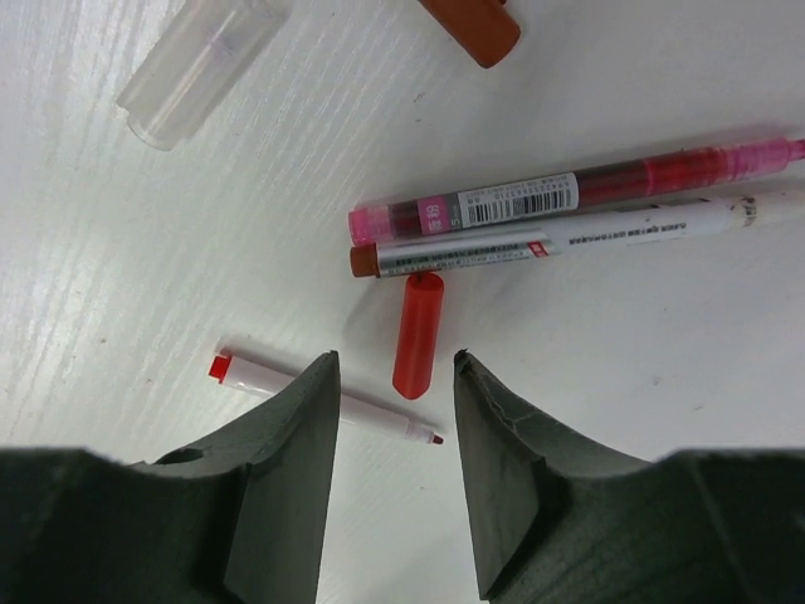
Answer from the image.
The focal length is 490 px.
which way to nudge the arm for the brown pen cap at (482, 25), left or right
Right, that's it.
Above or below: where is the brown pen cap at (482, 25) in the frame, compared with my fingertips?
In the frame, the brown pen cap at (482, 25) is above the fingertips.
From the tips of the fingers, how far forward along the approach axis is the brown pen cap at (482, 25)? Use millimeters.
27 mm forward.
